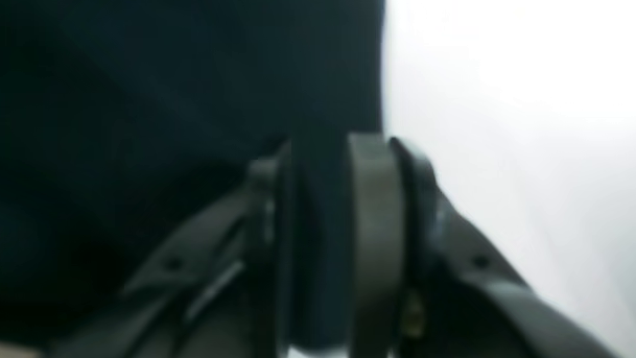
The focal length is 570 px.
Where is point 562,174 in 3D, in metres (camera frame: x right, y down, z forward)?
(0.094, -0.001, 0.215)

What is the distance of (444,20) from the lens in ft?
0.750

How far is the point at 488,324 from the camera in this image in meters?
0.073

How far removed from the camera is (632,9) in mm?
230

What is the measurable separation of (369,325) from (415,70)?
15.0 centimetres

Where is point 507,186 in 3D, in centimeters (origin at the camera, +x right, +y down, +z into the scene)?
(7.2, 0.3, 21.3)

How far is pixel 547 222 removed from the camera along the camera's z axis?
0.692 feet

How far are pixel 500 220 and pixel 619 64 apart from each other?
0.082 meters

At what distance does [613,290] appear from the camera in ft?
0.677

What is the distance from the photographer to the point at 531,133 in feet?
0.717

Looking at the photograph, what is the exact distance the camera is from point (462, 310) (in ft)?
0.258

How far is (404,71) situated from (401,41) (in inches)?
0.50

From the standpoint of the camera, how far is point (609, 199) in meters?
0.214

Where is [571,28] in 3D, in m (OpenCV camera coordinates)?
(0.103, -0.060, 0.229)

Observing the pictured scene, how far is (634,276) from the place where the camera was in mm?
208

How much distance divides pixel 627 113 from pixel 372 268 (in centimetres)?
17.8

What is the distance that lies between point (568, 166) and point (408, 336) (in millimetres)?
151
